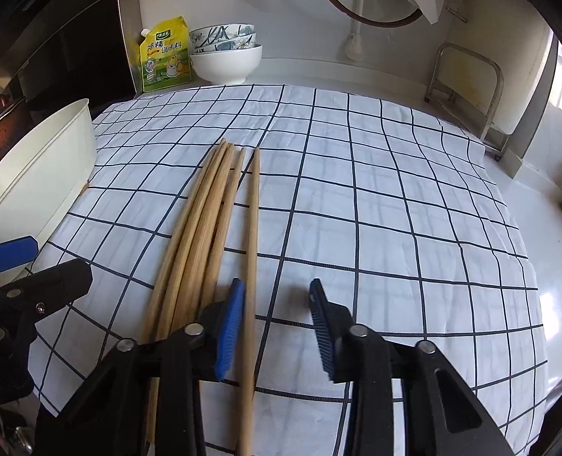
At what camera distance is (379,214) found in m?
0.164

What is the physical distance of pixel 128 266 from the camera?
12.9 cm

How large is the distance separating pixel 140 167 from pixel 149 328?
16.8 cm

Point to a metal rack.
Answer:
(473, 92)

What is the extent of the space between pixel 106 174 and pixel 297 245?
0.220m

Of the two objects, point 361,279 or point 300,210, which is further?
point 300,210

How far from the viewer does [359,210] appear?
0.542ft

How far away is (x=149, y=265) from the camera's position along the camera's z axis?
0.130 metres

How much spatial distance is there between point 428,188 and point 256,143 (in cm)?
17.4

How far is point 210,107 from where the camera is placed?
0.279 metres

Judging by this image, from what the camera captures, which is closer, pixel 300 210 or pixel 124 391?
pixel 124 391

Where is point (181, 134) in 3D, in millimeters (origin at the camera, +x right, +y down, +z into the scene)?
(-116, -111, 236)

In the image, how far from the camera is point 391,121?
0.260 meters

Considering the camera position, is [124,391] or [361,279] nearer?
[124,391]

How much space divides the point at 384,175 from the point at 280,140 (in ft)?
0.355

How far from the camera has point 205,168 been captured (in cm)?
18.7

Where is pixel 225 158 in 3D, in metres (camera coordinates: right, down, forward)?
(-0.049, -0.061, 0.191)

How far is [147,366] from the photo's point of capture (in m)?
0.059
